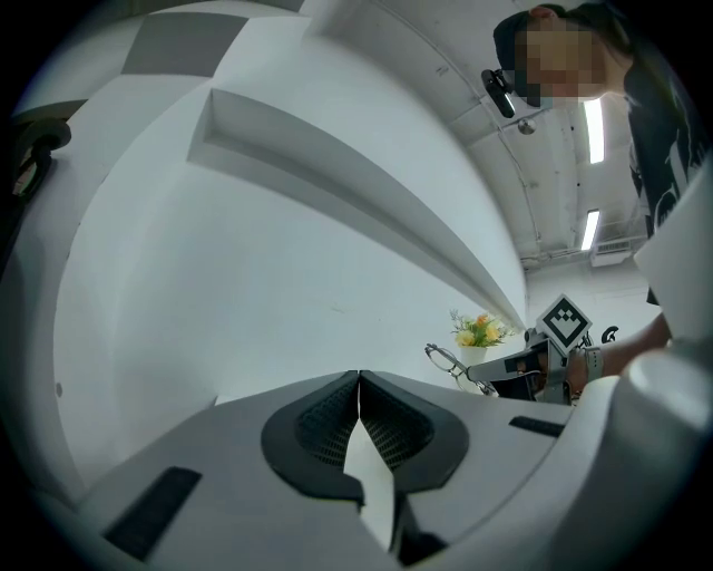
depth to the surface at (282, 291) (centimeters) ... 42.9
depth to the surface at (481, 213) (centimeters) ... 114.0
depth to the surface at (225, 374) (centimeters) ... 31.7
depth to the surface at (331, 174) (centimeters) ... 53.5
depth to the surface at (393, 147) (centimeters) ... 54.6
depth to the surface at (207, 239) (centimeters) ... 33.2
